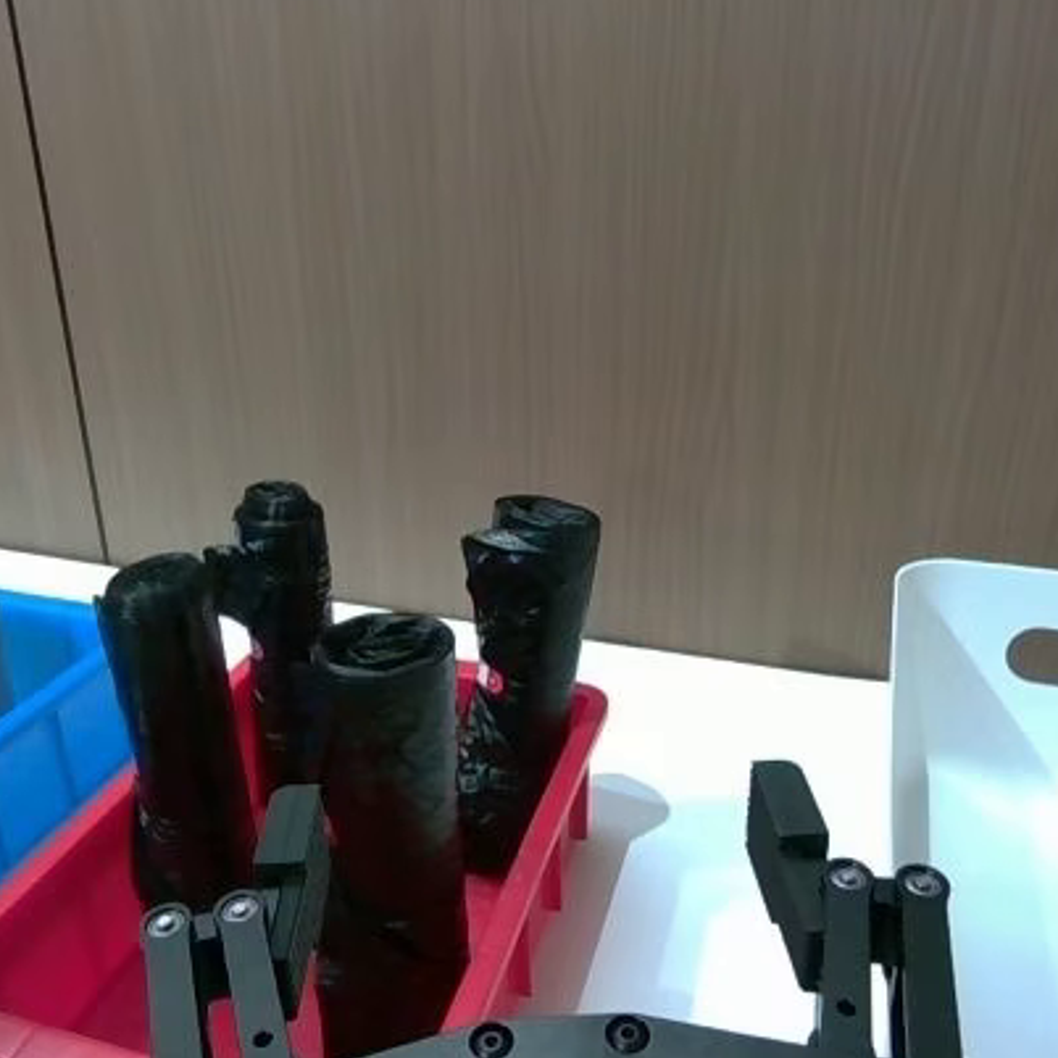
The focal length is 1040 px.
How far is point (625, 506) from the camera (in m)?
0.624
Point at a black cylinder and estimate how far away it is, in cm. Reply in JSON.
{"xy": [193, 822], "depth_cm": 39.2}
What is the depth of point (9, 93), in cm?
65.0
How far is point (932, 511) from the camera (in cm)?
57.0
